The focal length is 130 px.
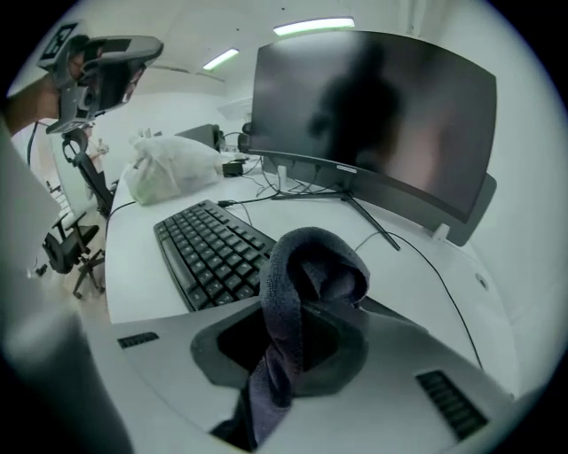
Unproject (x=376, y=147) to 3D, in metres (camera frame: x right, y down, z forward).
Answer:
(0.196, -0.171, 0.224)

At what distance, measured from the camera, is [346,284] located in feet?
0.33

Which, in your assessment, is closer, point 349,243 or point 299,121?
point 349,243

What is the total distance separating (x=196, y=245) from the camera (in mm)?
171

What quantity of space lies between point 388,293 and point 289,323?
167mm

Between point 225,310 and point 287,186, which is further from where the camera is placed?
point 287,186

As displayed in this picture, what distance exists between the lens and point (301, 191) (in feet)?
1.35

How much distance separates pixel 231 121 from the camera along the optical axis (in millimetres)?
3679

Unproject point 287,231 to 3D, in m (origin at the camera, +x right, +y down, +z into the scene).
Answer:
(0.006, 0.006, 0.250)

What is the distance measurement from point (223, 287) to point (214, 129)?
2.879ft

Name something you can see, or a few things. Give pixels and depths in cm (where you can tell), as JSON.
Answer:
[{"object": "black keyboard", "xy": [213, 252], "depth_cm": 16.2}, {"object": "white plastic bag", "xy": [173, 168], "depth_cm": 29.5}, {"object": "office chair", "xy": [63, 248]}, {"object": "white desk", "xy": [417, 265]}, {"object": "cloth", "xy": [311, 275], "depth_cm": 9.6}, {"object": "thin cable", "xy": [444, 285]}]

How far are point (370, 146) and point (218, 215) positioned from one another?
340 millimetres

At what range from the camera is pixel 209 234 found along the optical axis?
0.19 meters

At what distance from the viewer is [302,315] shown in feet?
0.27

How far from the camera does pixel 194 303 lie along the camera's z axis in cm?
10.9

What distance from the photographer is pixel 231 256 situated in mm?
159

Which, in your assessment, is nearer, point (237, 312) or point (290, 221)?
point (237, 312)

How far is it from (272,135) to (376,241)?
0.38 metres
